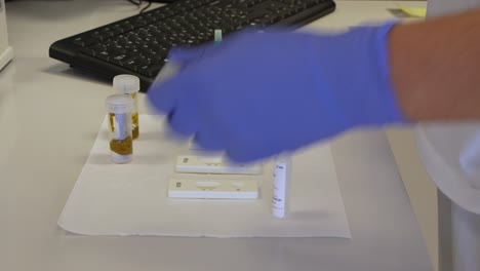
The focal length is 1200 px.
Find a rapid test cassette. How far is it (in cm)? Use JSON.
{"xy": [213, 189], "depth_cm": 97.7}
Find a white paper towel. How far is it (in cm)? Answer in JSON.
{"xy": [196, 218], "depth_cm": 94.5}
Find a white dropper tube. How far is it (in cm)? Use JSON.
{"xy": [281, 186], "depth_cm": 94.9}
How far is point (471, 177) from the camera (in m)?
0.990
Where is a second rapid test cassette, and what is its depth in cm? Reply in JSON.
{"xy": [212, 165], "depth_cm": 101.9}
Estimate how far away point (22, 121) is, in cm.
109.4
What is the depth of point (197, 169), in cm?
101.3
